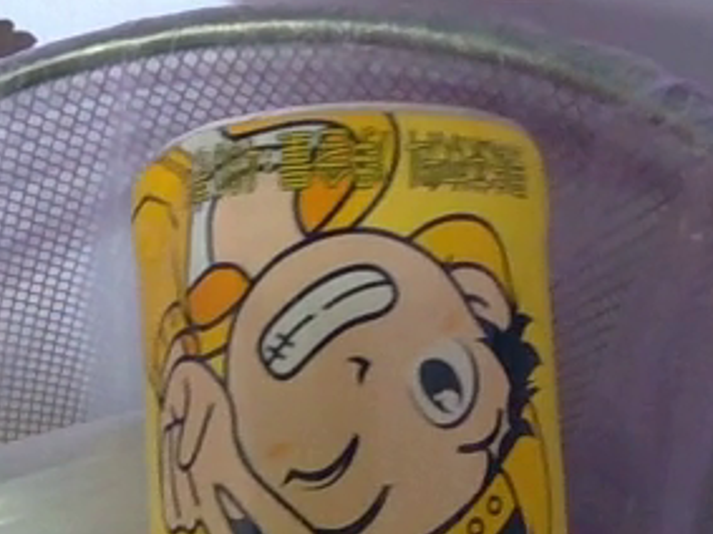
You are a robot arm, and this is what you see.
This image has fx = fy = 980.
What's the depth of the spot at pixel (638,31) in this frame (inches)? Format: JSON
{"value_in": 9.7}
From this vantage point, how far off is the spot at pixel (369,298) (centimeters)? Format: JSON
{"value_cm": 12.1}
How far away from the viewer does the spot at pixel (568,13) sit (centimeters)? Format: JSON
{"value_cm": 24.9}
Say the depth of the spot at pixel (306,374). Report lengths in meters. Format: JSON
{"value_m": 0.119}
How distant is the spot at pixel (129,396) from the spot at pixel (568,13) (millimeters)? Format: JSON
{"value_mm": 153}
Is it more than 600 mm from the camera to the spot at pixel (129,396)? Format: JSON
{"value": false}
